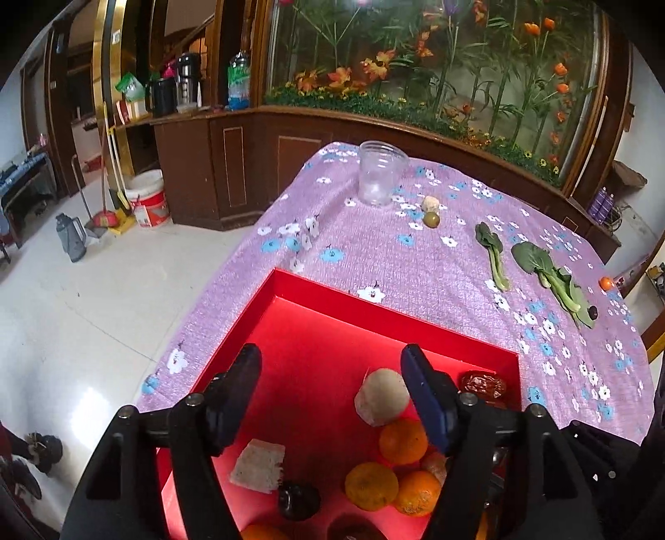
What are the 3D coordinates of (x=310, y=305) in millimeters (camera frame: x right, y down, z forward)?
(-18, 22, 218)

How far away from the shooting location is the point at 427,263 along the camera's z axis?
11.85 inches

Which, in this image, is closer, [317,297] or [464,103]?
[317,297]

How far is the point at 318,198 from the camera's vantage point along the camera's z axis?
34.8cm

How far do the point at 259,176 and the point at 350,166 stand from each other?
105.4 cm

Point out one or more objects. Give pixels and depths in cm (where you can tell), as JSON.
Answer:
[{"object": "clear plastic cup", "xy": [380, 173]}, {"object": "red box", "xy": [395, 316], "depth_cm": 19.7}, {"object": "small dark fruit", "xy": [593, 311]}, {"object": "green fruit", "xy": [432, 218], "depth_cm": 35.2}]

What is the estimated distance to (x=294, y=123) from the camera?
108.3cm

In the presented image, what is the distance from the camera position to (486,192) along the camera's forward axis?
20.25 inches

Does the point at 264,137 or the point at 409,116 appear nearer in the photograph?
the point at 409,116

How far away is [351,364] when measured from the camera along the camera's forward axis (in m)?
0.19

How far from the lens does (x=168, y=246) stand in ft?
4.35

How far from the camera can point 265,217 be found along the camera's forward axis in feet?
1.06

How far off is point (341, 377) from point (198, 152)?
1372 mm

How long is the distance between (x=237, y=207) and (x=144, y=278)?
700 mm

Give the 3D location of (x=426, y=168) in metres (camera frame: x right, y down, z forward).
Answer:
(0.211, -0.249, 0.507)

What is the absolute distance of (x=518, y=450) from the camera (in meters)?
0.05

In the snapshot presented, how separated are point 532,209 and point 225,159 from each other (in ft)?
4.48

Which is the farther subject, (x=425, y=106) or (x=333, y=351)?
(x=425, y=106)
